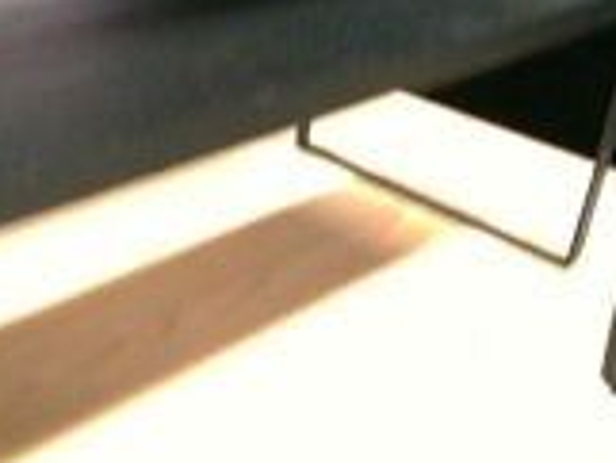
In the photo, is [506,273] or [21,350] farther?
[506,273]

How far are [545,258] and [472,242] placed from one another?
0.03 m

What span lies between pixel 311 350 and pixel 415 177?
18.4 centimetres

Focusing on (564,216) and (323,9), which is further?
(564,216)

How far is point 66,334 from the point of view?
0.33m

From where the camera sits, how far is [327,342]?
0.35 meters

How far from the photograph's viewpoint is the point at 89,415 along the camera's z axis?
291mm

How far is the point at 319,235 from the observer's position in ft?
1.40

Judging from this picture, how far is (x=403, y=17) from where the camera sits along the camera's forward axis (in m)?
0.34

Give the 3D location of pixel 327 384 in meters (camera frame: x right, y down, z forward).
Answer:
(0.005, 0.057, 0.327)

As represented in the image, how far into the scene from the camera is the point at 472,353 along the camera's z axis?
1.175ft

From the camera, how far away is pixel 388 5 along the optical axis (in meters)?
0.35

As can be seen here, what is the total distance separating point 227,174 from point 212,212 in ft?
0.16

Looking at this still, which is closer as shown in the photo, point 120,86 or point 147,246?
point 120,86

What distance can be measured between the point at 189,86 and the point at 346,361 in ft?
0.45

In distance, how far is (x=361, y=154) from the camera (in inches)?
20.44

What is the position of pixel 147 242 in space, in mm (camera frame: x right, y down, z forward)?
(-78, 6, 399)

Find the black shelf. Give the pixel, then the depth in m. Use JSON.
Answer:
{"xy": [112, 70], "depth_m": 0.263}
